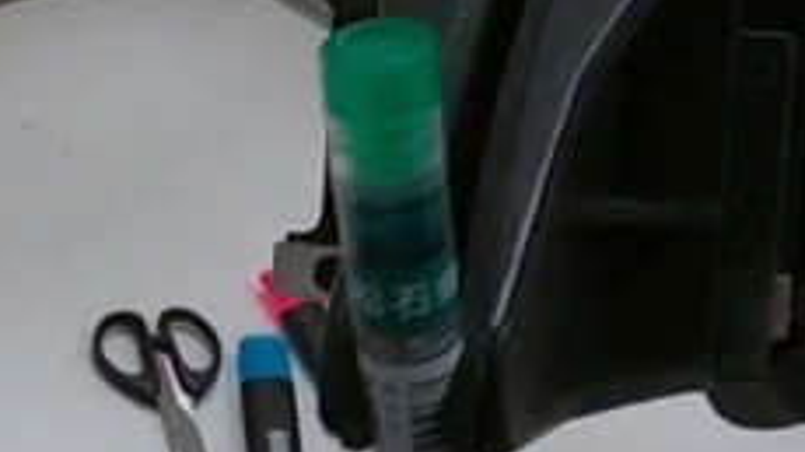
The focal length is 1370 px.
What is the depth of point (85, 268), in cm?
72.0
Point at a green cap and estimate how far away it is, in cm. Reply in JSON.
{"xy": [379, 64], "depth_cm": 10.5}
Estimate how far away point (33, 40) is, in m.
0.874
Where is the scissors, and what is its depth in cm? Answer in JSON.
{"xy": [169, 369], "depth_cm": 67.2}
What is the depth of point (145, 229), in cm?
75.7
